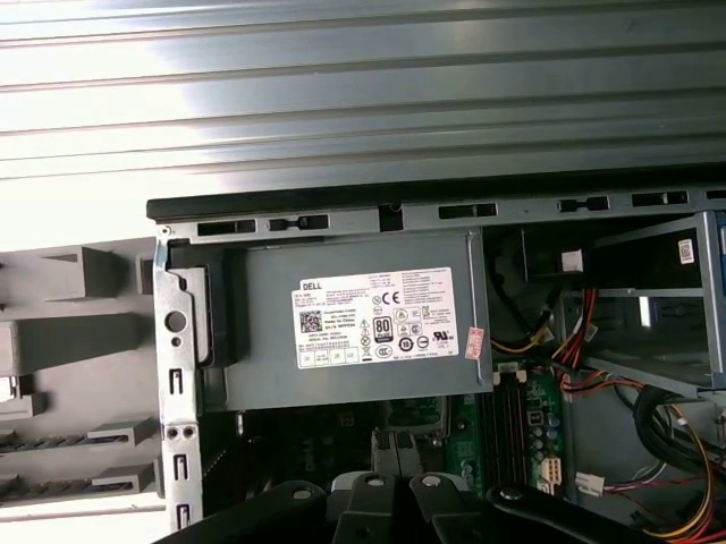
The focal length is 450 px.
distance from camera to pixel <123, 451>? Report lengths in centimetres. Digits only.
36.3
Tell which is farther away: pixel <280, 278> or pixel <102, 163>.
pixel <102, 163>
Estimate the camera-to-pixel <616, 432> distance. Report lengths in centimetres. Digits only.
36.7
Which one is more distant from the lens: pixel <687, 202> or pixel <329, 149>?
pixel <329, 149>
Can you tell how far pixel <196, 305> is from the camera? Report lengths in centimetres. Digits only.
20.2
